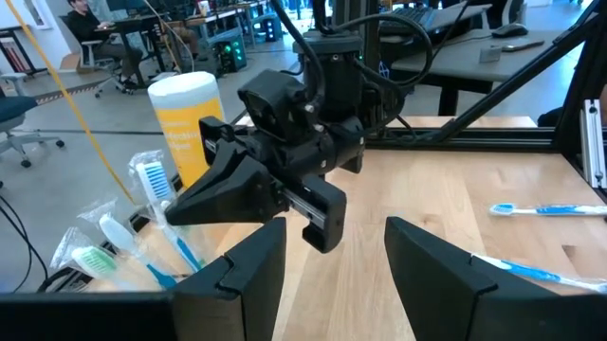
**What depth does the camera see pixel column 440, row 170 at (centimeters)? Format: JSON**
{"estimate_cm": 57.4}

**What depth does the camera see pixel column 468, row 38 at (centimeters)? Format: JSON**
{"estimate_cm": 114.0}

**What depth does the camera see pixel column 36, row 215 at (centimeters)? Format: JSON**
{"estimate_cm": 209.7}

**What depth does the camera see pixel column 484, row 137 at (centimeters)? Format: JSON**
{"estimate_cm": 63.3}

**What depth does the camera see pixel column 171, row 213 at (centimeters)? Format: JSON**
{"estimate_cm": 22.3}

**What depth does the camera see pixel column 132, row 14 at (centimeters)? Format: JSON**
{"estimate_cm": 405.9}

